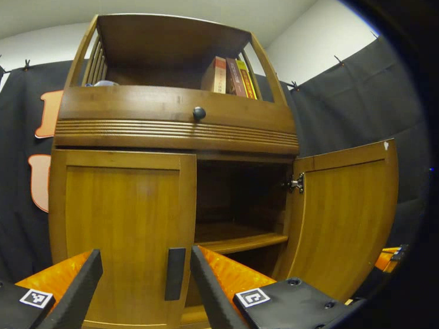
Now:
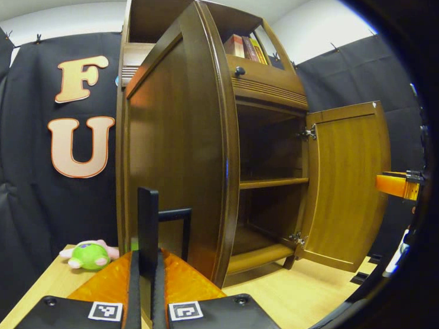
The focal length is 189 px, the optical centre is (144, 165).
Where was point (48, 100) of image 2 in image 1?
[30, 133]
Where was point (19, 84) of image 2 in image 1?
[5, 113]
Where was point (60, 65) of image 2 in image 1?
[43, 96]
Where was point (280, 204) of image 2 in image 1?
[257, 257]
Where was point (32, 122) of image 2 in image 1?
[15, 154]
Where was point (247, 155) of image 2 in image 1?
[229, 198]
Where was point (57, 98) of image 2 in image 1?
[36, 133]
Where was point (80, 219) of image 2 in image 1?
hidden
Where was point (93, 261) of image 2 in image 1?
hidden
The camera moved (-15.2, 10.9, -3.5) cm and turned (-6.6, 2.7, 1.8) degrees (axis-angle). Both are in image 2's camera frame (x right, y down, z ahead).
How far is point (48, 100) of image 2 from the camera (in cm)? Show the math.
In image 1: (30, 133)
Lens distortion: too large to triangulate
Depth ~ 82.1 cm
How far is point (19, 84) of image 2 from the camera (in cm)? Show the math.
In image 1: (5, 113)
Lens distortion: too large to triangulate
Depth ~ 78.5 cm
